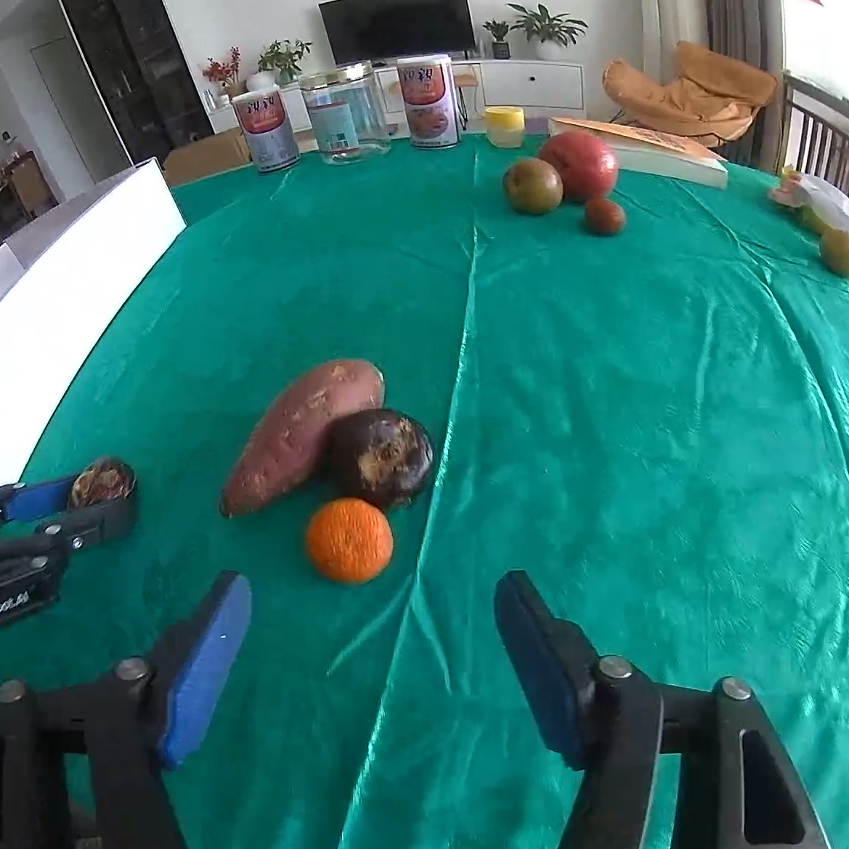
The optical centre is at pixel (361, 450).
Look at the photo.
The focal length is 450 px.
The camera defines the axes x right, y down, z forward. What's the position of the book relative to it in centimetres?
[27.8, -31.6, 30.5]
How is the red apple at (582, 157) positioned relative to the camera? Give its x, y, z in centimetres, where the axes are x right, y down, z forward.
[16.1, -23.1, 25.1]
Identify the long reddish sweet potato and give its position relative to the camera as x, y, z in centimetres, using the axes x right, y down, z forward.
[-3.5, -0.2, 17.1]
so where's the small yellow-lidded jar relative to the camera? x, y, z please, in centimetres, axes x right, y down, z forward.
[14.9, -37.3, 36.6]
